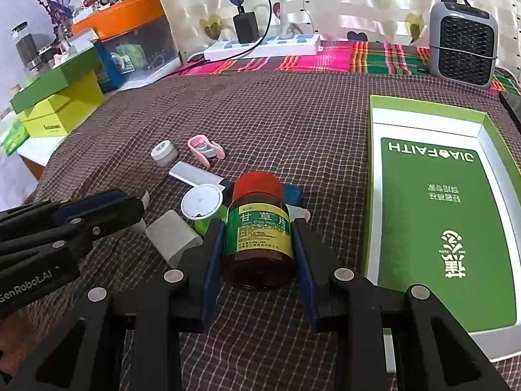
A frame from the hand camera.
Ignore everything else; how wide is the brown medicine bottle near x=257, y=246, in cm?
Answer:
Something like 2.7 cm.
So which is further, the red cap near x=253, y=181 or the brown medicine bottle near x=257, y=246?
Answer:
The red cap lies farther out.
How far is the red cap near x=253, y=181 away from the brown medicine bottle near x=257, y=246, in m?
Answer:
Around 0.041 m.
